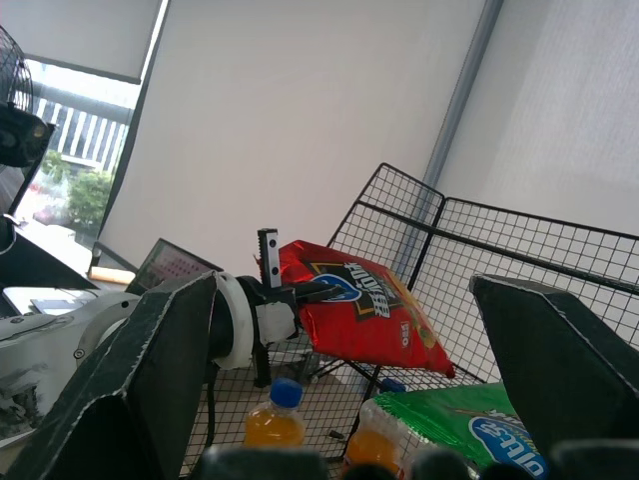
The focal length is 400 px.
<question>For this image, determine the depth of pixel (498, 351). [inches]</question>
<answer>approximately 3.6 inches</answer>
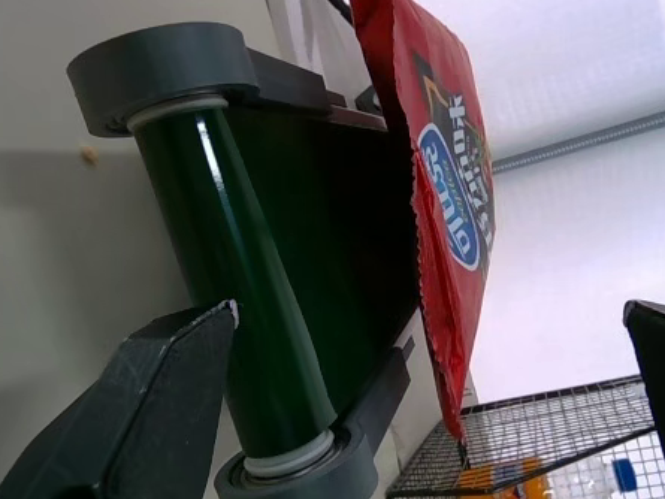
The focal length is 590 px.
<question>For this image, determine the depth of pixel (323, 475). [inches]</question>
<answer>approximately 5.0 inches</answer>
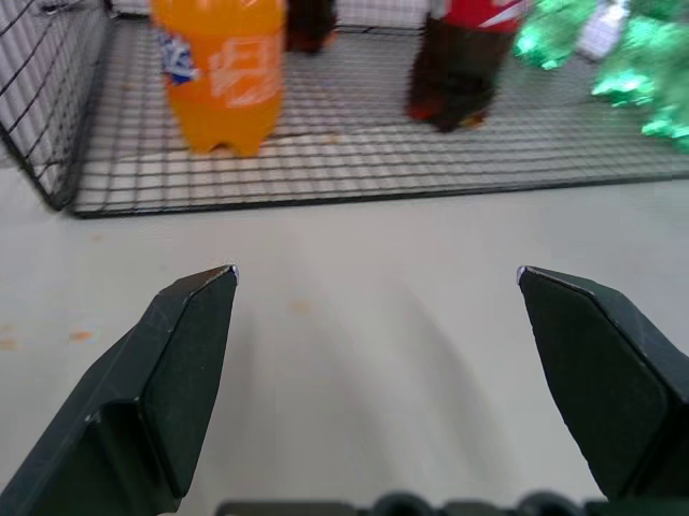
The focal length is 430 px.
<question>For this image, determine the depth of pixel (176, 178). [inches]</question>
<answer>approximately 8.6 inches</answer>
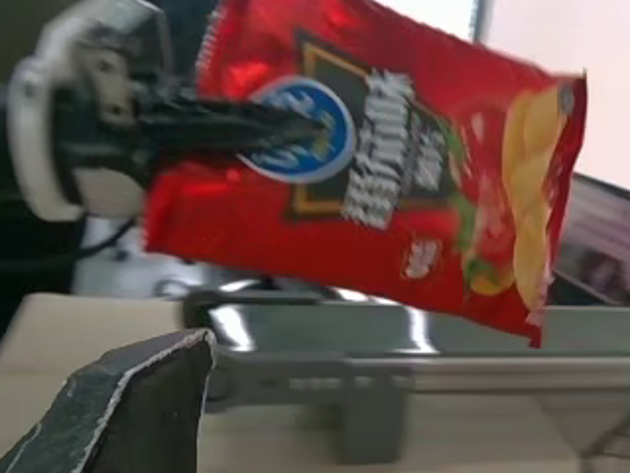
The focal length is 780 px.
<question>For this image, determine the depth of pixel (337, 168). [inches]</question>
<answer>approximately 13.1 inches</answer>
